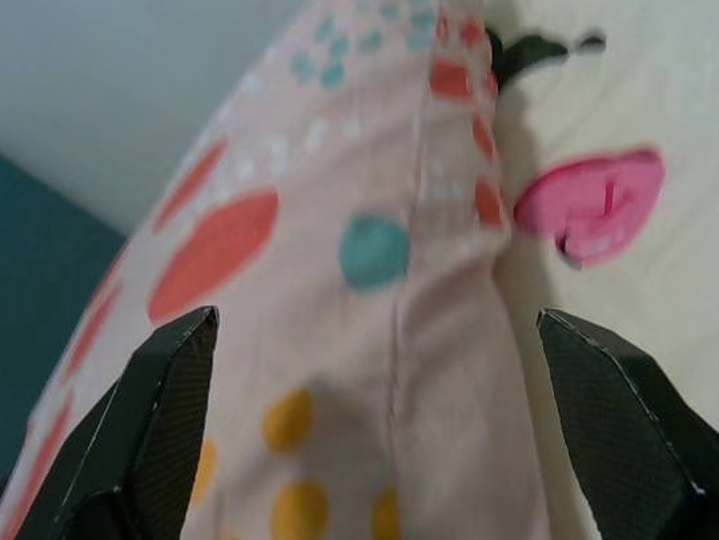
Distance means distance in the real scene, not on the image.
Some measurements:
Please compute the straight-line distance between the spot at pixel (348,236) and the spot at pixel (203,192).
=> Looks like 0.11 metres.
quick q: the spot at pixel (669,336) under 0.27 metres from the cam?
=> Yes.
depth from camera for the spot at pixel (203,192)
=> That's 0.26 metres.
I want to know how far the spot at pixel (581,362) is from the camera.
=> Somewhere near 0.10 metres.
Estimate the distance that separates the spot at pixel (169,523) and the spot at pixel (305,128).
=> That's roughly 0.19 metres.
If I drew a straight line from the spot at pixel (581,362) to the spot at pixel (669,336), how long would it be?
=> Close to 0.12 metres.
